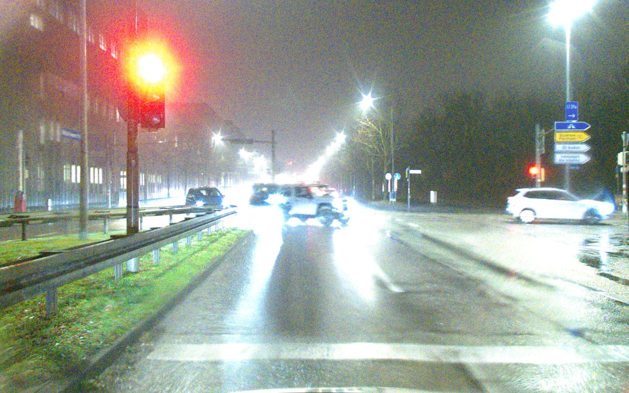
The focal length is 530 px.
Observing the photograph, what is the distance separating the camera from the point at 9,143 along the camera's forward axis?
140ft

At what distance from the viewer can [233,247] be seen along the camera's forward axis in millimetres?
13013

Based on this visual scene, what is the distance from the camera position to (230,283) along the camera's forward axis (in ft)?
29.2

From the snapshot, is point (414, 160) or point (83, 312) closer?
point (83, 312)

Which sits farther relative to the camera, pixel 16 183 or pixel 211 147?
pixel 211 147

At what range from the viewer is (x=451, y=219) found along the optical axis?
81.7ft

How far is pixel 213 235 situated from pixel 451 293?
8304 millimetres

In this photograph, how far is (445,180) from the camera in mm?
62415

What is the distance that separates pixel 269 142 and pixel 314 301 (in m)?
38.5

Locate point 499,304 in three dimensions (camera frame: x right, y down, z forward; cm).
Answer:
(253, 149, 747)

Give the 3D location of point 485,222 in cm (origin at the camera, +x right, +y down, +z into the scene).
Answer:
(749, 125, 2392)

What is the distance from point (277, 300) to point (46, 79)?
49946 mm

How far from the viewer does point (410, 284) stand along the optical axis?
8.88 meters

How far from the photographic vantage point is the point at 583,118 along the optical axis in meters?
25.9

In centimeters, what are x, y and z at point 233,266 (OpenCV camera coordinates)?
(-175, 141, 1080)

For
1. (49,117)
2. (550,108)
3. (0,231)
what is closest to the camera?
(0,231)

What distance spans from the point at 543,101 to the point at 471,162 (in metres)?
44.6

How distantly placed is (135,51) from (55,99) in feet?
159

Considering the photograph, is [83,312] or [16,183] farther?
[16,183]

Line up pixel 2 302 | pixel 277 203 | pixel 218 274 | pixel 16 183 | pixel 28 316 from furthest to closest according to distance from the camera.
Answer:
pixel 16 183 → pixel 277 203 → pixel 218 274 → pixel 28 316 → pixel 2 302

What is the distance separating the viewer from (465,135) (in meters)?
70.2

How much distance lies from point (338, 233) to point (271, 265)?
782cm

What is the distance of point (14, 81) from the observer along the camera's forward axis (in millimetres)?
43487
